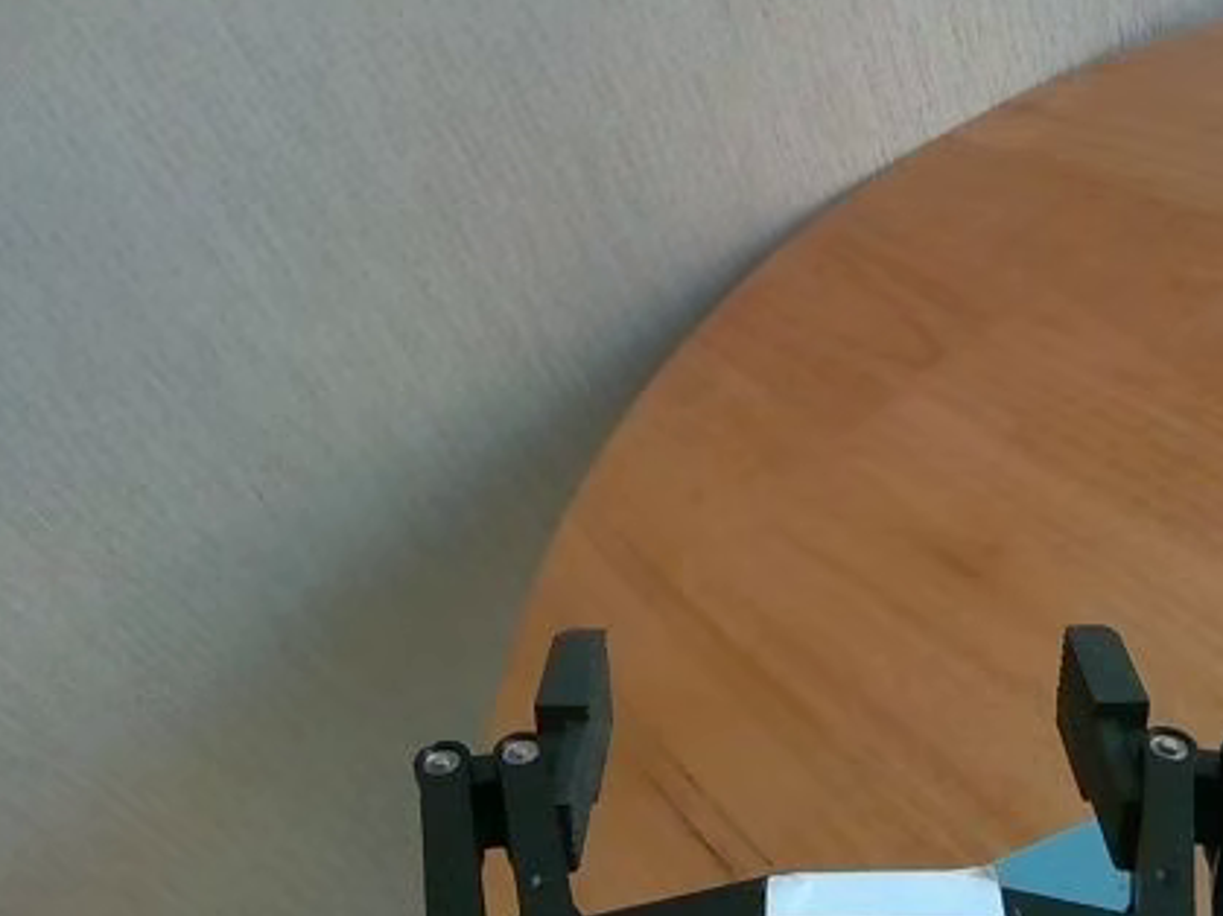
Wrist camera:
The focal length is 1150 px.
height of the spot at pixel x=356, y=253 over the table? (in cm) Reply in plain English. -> It's 7.7 cm up.
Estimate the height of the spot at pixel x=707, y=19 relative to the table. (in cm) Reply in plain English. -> Its height is 9.6 cm.
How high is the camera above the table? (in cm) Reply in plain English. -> The camera is at 25.9 cm.
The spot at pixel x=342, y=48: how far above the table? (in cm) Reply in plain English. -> Its height is 14.7 cm.
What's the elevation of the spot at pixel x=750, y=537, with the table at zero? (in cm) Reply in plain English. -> It's 0.0 cm up.
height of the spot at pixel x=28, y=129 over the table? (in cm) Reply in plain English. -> Its height is 16.9 cm.
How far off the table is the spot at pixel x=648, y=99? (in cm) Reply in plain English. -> Its height is 7.8 cm.
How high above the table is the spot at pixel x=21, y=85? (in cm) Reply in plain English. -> Its height is 18.2 cm.
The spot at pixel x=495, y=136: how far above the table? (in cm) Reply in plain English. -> Its height is 9.3 cm.
